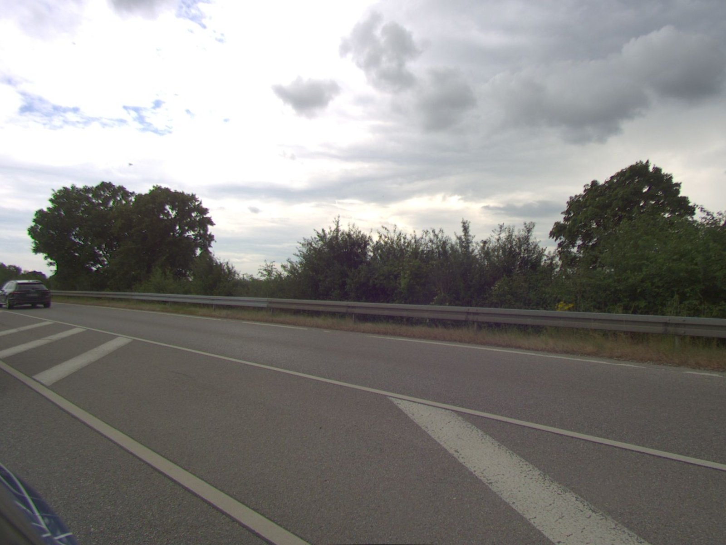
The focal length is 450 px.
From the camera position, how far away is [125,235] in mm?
34946

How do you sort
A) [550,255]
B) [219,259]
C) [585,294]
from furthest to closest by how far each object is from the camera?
[219,259]
[550,255]
[585,294]

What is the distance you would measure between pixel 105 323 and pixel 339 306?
335 inches

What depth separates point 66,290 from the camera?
3879cm

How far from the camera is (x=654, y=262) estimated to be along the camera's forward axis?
9029 mm

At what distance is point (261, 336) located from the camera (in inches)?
455

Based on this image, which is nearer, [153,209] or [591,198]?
[591,198]

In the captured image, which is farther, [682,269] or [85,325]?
[85,325]

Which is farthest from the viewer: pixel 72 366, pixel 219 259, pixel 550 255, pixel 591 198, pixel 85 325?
pixel 591 198

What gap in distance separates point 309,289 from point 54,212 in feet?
108

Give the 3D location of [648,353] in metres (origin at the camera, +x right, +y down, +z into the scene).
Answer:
(4.85, 1.34, 7.46)

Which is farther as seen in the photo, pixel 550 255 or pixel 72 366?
pixel 550 255

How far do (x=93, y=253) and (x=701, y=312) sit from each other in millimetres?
42071

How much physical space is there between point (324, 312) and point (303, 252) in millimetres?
5724

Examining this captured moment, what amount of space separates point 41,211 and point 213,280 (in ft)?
88.4

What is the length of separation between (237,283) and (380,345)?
1298 cm

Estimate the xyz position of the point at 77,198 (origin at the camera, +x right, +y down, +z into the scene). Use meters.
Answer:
(-25.02, -6.32, 41.09)

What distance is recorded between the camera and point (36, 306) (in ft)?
75.8

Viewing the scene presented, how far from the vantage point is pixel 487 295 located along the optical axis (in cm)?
1252

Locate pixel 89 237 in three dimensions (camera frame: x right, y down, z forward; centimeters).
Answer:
(-2206, -272, 3772)

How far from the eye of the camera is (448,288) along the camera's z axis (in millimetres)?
13356

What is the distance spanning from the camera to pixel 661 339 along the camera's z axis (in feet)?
26.6

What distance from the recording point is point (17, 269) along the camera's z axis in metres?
78.4
